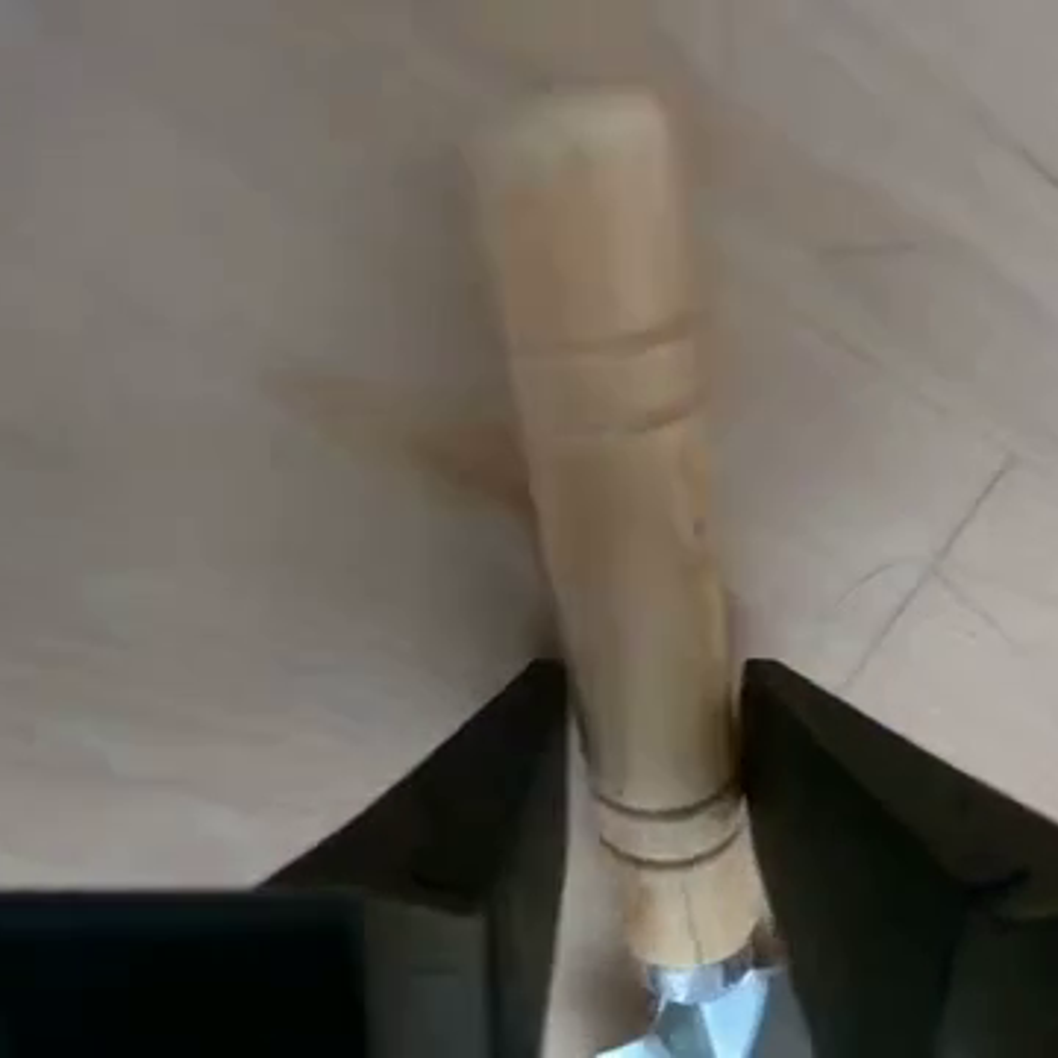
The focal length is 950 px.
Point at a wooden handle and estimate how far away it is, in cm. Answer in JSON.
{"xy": [574, 171], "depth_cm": 7.7}
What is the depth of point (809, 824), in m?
0.079
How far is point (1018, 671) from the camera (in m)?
0.120
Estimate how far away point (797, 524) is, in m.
0.106
